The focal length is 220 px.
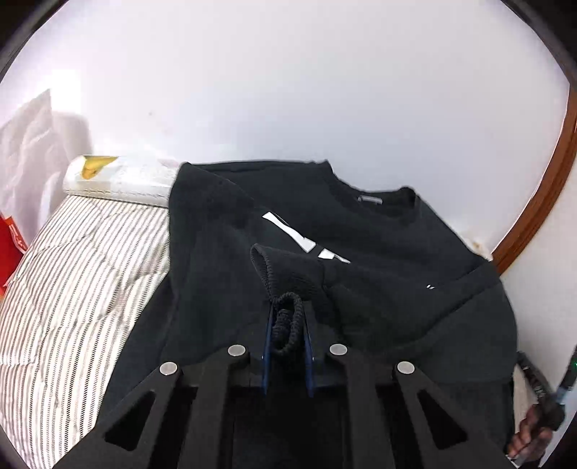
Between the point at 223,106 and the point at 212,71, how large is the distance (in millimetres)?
53

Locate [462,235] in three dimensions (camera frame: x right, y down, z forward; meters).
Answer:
(0.398, -0.027, 0.381)

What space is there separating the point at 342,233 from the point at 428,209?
0.197m

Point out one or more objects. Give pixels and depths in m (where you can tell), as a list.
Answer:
- black sweatshirt (361, 260)
- ribbed cuff (285, 325): 0.105 m

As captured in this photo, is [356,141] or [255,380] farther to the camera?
[356,141]

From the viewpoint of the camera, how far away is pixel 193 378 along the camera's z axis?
6.4 cm

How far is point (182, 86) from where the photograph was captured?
20.8cm

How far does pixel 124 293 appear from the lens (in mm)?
159

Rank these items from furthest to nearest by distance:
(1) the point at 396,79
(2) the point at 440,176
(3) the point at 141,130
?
(2) the point at 440,176
(3) the point at 141,130
(1) the point at 396,79

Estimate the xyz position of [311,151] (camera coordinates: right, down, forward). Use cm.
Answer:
(3.6, -13.3, 28.5)

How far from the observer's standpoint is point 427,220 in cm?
31.1

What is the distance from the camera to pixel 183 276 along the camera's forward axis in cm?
16.3

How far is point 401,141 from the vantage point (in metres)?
0.273

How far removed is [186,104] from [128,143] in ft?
0.366

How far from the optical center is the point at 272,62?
0.657 feet

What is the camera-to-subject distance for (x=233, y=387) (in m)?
0.063

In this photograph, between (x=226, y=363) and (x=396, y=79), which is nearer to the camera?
(x=226, y=363)

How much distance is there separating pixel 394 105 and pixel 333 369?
32.4cm
